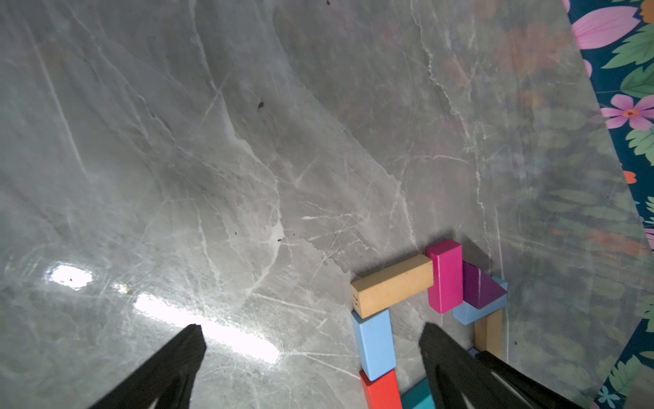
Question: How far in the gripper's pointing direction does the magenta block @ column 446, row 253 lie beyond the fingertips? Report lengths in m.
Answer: 0.103 m

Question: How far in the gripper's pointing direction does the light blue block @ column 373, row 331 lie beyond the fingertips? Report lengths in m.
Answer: 0.065 m

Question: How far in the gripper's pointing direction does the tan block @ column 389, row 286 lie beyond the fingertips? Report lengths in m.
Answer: 0.079 m

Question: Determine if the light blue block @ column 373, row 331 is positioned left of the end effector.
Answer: no

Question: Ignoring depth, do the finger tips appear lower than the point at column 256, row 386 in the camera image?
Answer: no

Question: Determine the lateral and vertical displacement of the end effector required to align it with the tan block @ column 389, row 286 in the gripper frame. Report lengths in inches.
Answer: right by 2.3 in, down by 2.1 in

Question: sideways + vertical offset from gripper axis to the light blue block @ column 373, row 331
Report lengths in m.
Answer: right by 0.046 m, down by 0.087 m

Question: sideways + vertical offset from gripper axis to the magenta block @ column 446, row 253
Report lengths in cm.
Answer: right by 11.5 cm, down by 4.1 cm

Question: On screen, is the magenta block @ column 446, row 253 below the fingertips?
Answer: no

